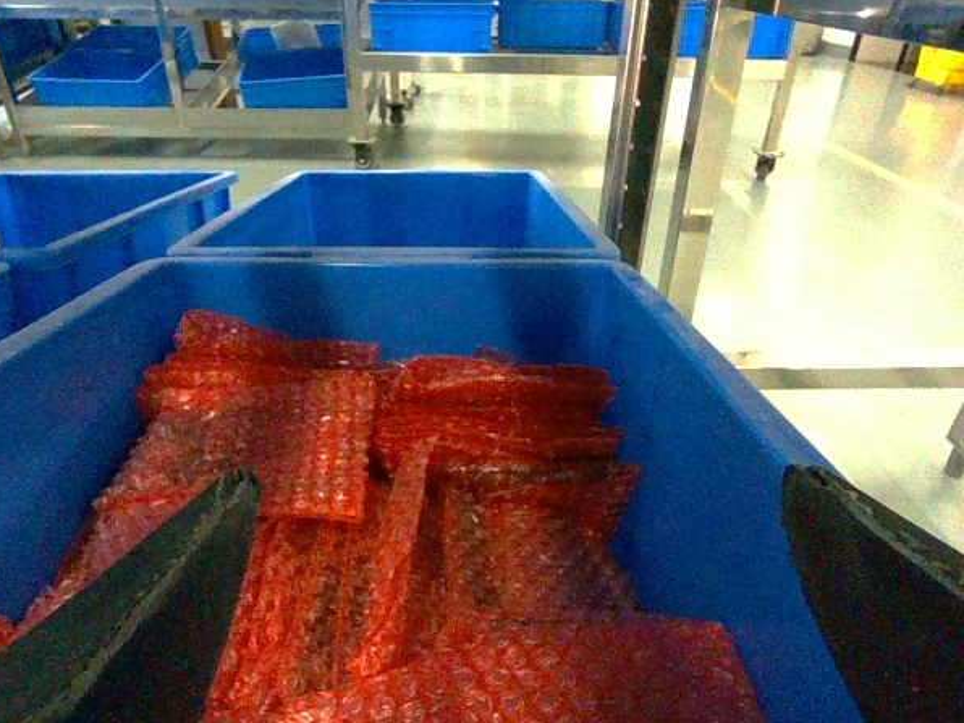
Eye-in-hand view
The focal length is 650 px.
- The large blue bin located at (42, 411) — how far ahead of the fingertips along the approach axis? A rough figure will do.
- ~182 mm
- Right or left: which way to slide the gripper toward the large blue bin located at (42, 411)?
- left
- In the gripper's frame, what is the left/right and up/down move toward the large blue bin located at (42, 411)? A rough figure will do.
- left by 218 mm, down by 117 mm
